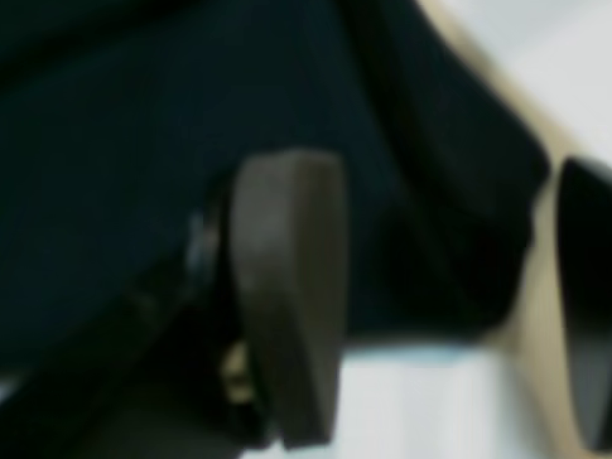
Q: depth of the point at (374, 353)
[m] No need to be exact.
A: 0.15m.
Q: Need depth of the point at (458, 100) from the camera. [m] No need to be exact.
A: 0.15m.
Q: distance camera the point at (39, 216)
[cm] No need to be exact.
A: 18cm.
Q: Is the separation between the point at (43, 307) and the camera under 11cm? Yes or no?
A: No.
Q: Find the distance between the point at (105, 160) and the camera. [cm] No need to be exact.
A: 18cm.
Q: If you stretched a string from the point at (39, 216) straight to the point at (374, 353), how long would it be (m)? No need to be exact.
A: 0.09m.
